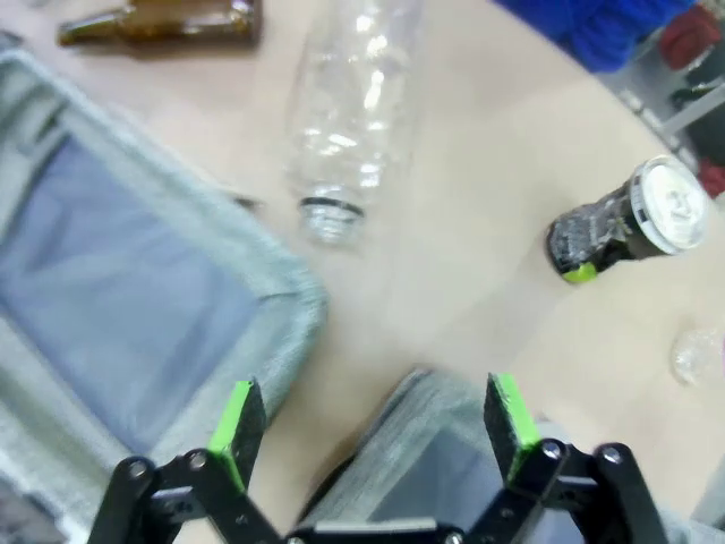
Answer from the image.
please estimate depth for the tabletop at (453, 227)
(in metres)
0.299 m
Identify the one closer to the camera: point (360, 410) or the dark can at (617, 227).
The dark can at (617, 227)
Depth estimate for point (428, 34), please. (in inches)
12.6 in
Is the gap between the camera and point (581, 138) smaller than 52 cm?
Yes
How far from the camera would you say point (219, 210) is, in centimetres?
19.8 cm
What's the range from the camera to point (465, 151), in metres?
0.308 m
